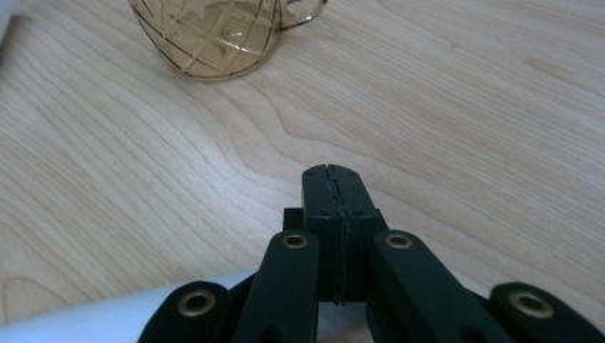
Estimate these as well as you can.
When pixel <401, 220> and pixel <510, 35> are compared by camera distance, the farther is pixel <510, 35>.
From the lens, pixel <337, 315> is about 8.6 centimetres away.
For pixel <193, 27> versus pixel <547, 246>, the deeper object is pixel <193, 27>.
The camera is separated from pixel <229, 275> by 11.4 centimetres.
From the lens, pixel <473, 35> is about 16.8 centimetres away.
